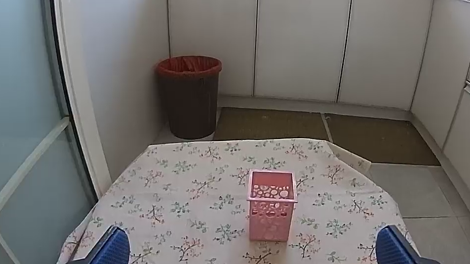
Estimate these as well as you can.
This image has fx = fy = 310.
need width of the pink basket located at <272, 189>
about 6.8 centimeters
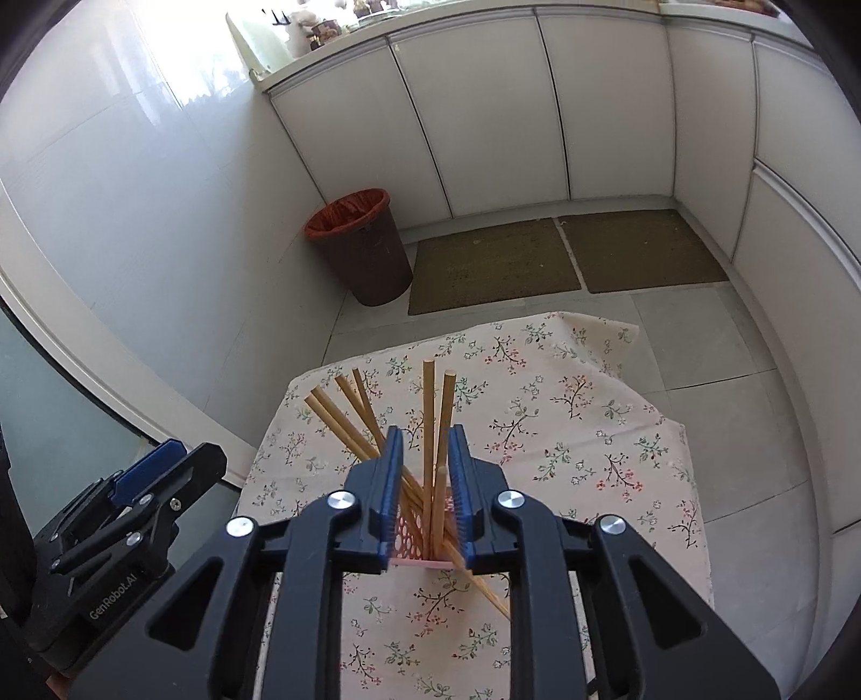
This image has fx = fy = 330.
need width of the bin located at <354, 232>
about 22.5 centimeters
